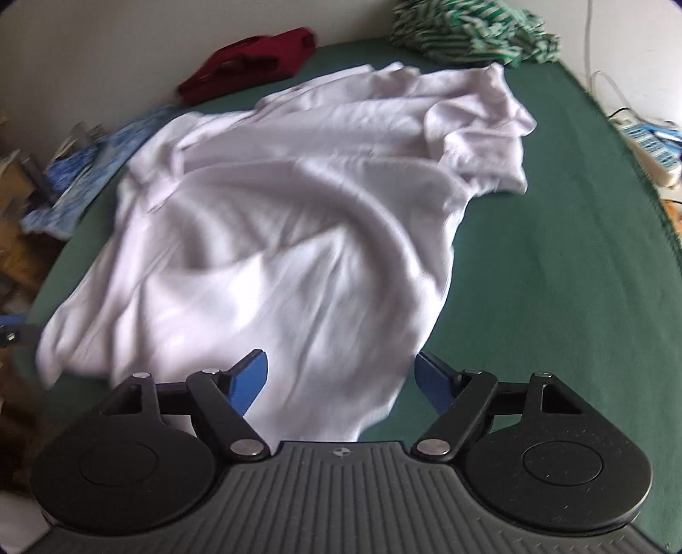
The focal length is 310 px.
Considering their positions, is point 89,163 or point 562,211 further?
point 89,163

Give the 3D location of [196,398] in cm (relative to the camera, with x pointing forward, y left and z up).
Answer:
(7.1, 3.8, -3.1)

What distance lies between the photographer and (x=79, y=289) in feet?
0.818

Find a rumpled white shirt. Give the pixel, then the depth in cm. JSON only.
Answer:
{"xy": [280, 238], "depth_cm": 21.2}

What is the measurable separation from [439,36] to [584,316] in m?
0.443

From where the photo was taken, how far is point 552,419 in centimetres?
5.5

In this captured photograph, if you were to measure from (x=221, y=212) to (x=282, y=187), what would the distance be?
58mm

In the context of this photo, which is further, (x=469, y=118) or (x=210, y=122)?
(x=210, y=122)

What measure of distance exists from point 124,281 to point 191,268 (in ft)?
0.277

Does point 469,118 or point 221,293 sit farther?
point 469,118

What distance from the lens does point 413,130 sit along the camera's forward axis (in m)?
0.254

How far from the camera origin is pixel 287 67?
438 millimetres

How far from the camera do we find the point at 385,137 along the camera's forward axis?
257mm

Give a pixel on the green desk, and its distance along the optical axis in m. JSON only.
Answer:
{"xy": [555, 264], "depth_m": 0.155}

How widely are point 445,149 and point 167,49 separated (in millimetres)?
832

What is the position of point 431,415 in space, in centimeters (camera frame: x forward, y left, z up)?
(12.9, -4.0, -6.3)

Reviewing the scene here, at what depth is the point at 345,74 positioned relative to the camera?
362 mm

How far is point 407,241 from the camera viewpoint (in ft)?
0.608

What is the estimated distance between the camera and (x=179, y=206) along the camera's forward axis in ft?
0.905
